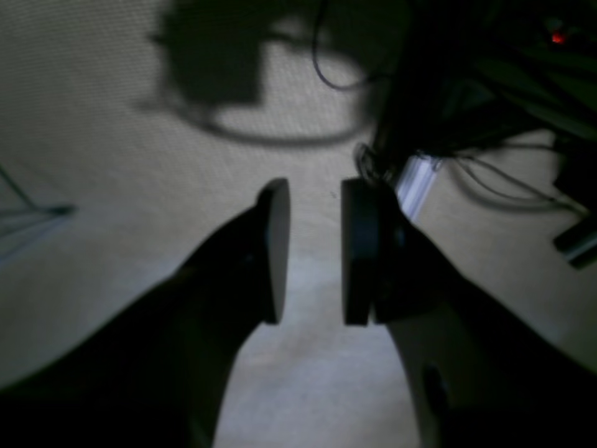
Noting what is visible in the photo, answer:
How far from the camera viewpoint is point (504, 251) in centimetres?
41.4

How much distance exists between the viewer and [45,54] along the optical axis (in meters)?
0.365

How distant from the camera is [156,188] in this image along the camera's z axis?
17.05 inches

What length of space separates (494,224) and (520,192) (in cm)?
4.7

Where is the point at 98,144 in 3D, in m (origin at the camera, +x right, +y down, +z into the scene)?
(-0.229, -0.091, 0.408)

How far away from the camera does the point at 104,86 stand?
0.379 metres

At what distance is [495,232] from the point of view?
403 mm

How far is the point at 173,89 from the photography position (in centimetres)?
38.0

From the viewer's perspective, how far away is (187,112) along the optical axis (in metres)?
0.391

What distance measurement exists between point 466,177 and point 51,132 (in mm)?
473

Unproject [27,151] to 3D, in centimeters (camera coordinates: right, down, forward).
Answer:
(-31.3, -8.4, 41.4)

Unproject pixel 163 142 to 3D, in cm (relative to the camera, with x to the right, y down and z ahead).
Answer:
(-15.5, -9.5, 40.6)

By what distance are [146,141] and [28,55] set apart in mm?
134

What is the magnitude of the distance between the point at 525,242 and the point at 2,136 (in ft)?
2.085

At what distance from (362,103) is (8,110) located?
1.279 ft

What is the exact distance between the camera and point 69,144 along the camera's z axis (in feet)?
1.342

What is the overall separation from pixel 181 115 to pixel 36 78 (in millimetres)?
149

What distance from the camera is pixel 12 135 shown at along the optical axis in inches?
15.98
